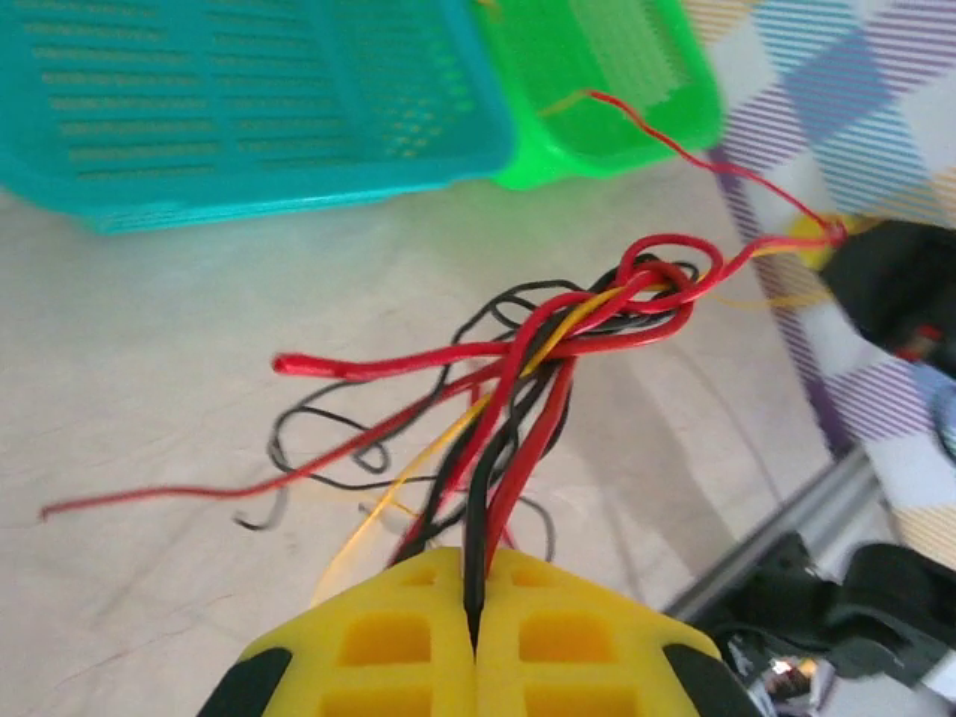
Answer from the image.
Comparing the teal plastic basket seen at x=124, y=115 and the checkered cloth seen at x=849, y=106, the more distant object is the checkered cloth.
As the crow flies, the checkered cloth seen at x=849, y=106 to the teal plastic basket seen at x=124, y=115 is 27.3 inches.
